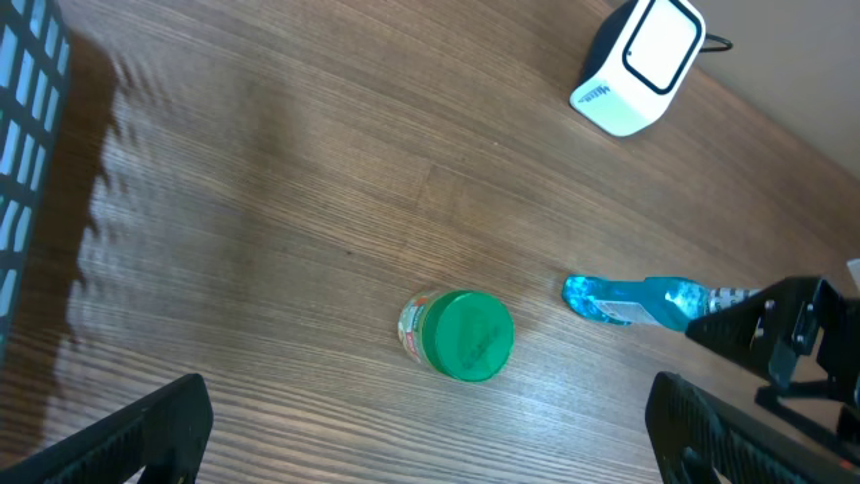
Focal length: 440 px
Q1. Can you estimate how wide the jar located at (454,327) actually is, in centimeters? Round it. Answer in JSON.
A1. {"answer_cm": 6}

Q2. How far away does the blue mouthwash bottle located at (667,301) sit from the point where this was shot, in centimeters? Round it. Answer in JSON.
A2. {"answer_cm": 33}

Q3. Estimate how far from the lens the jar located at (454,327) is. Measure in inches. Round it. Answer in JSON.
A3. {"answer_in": 12}

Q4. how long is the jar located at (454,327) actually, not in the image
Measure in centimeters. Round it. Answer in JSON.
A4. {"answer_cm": 9}

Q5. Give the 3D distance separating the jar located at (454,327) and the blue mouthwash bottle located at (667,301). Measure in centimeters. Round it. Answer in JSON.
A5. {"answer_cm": 17}

